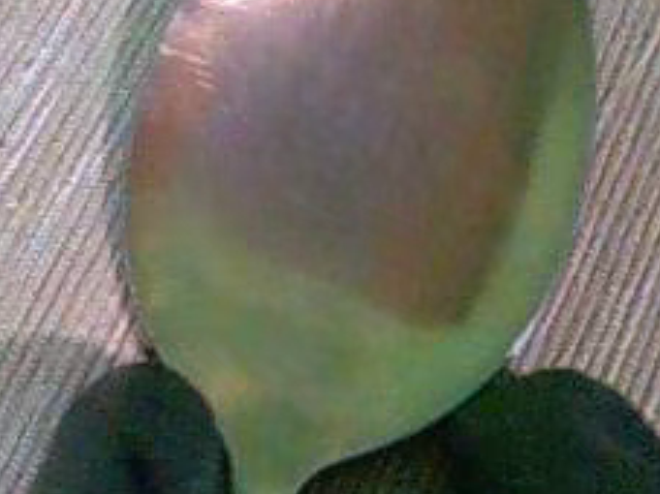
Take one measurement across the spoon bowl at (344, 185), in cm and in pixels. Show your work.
True size ≈ 4.1 cm
Endpoints: (132, 185), (580, 185)
Size in the image = 580 - 132 = 448 px
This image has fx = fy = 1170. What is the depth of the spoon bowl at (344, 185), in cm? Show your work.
Distance from the camera = focal length × true size / size in the image = 1170 × 4.1 / 448 = 10.7 cm
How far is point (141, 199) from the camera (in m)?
0.11
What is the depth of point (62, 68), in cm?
11.0
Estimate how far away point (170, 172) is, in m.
0.11
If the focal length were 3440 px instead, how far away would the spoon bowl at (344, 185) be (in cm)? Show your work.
Distance from the camera = focal length × true size / size in the image = 3440 × 4.1 / 448 = 31.5 cm
